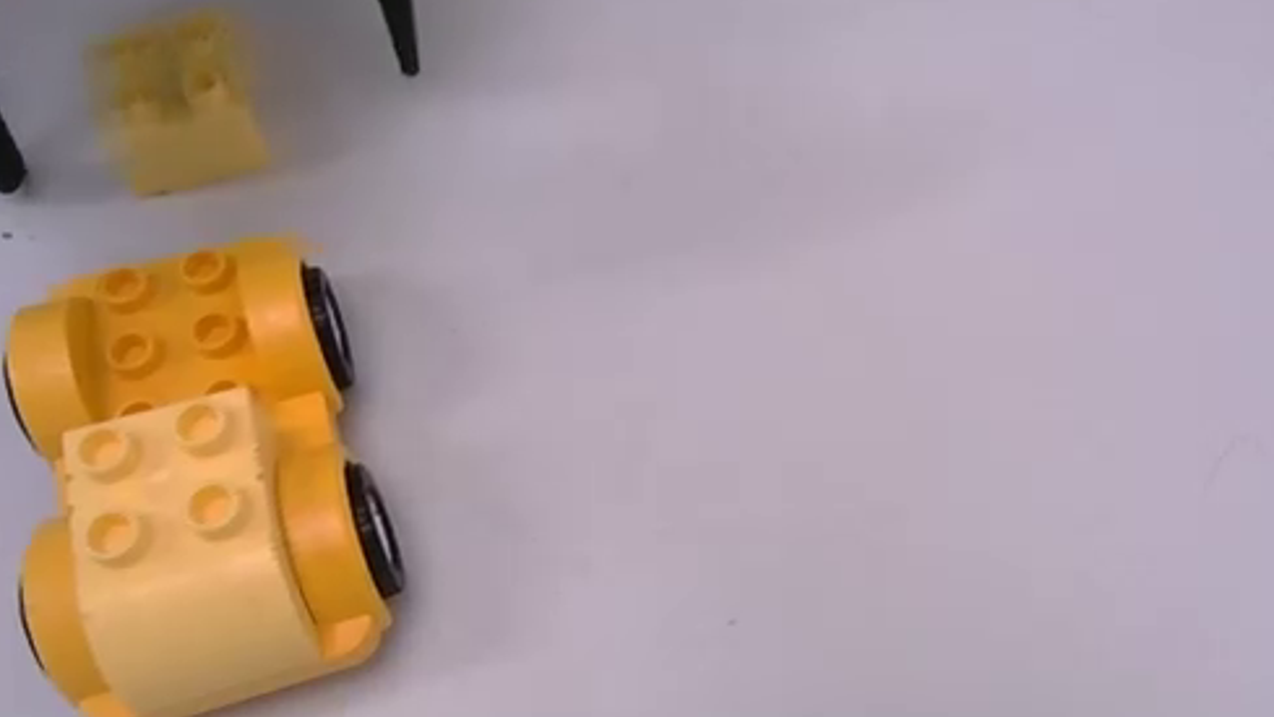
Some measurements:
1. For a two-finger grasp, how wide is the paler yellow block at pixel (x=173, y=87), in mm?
34 millimeters
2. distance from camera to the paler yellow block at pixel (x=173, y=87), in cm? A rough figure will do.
24 centimeters
